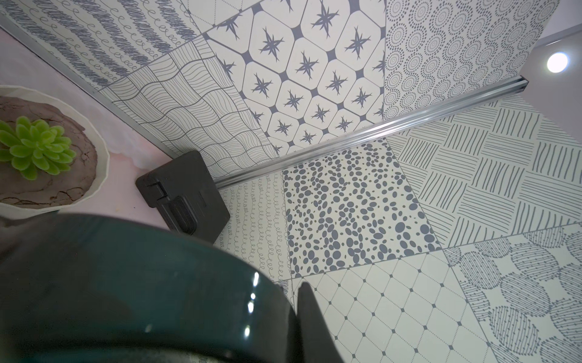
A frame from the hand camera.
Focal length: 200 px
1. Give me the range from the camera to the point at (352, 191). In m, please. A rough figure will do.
About 0.57 meters from the camera.
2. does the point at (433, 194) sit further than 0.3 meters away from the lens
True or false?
True
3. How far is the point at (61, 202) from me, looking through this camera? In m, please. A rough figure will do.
I'd estimate 0.25 meters.
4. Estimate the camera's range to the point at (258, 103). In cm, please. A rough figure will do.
52 centimeters.
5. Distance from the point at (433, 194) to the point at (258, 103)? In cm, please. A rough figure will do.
I'd say 47 centimeters.
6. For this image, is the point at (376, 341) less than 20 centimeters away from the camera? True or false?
False
